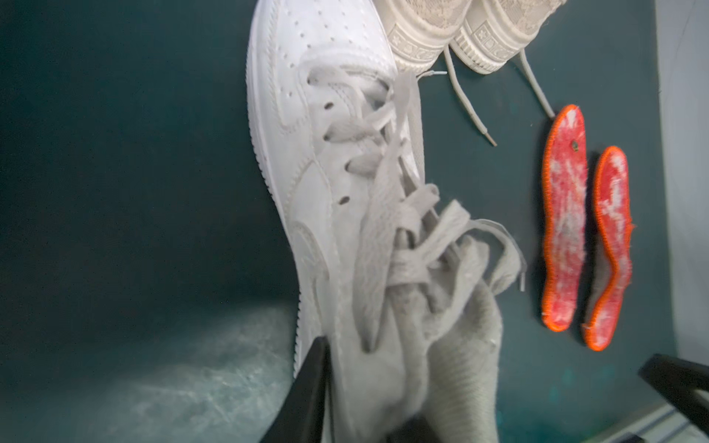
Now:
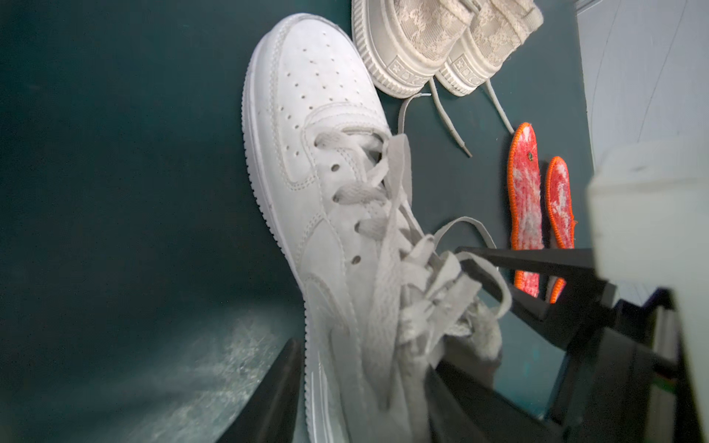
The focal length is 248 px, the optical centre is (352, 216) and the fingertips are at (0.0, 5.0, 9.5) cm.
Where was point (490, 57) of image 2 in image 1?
[520, 22]
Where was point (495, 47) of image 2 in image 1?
[526, 9]
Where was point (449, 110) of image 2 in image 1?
[470, 91]
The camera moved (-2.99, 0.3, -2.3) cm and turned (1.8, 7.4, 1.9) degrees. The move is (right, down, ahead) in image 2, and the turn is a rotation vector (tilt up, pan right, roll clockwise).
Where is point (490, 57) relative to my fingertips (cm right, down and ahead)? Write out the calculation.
Same point in image 1: (520, 22)
Lens distortion: small
Corrected for the turn = (520, 22) rotated by (-1.8, -7.4, -1.9) degrees = (468, 43)
Parallax in x = 468 − 490 = -22 px
Pixels from centre = 468 − 352 = 116 px
Depth = (focal length × move right − pixels from centre × move ahead) / parallax = (248 × (-2.99) − 116 × (-2.3)) / (-22) = (-741.52 − (-266.8)) / (-22) = -474.72 / (-22) = 21.6 cm
Right of the camera ≈ 12.0 cm
Down from the camera ≈ -13.0 cm
From the fingertips = (right, down, depth) − fingertips = (12.0, -13.0, 21.6) − (0.0, 5.0, 9.5) = (12.0, -18.0, 12.1) cm
Between the fingers? no
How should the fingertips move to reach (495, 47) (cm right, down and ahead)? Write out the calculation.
Same point in image 1: (526, 9)
Lens distortion: small
Corrected for the turn = (526, 9) rotated by (-1.8, -7.4, -1.9) degrees = (473, 32)
Parallax in x = 473 − 495 = -22 px
Pixels from centre = 473 − 352 = 121 px
Depth = (focal length × move right − pixels from centre × move ahead) / parallax = (248 × (-2.99) − 121 × (-2.3)) / (-22) = (-741.52 − (-278.3)) / (-22) = -463.22 / (-22) = 21.1 cm
Right of the camera ≈ 12.2 cm
Down from the camera ≈ -13.5 cm
From the fingertips = (right, down, depth) − fingertips = (12.2, -13.5, 21.1) − (0.0, 5.0, 9.5) = (12.2, -18.5, 11.6) cm
Between the fingers? no
